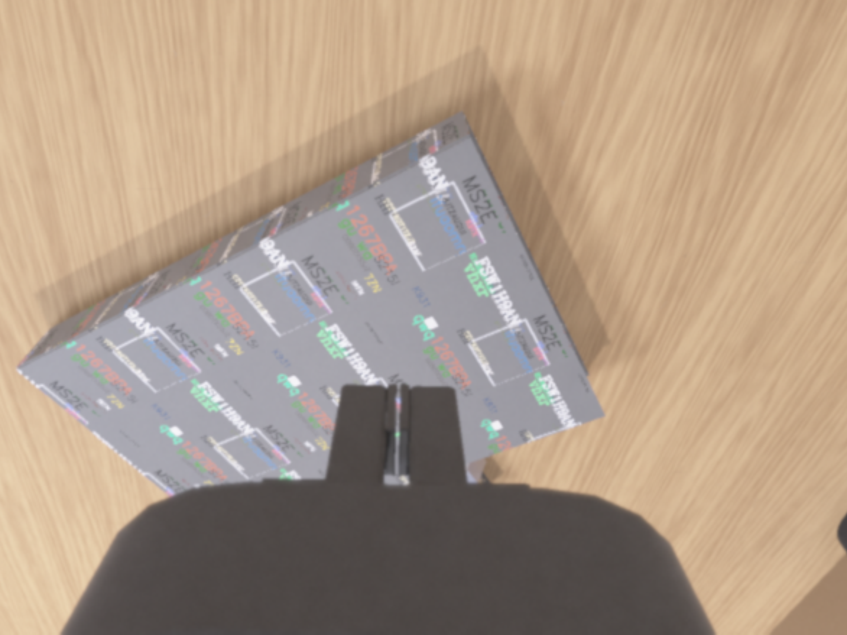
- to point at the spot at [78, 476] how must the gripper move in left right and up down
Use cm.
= left 21.0 / down 17.4
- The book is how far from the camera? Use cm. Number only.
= 25.4
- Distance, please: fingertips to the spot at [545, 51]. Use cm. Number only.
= 15.4
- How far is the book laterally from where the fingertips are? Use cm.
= left 3.6
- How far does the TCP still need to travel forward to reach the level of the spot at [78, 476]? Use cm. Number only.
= 15.5
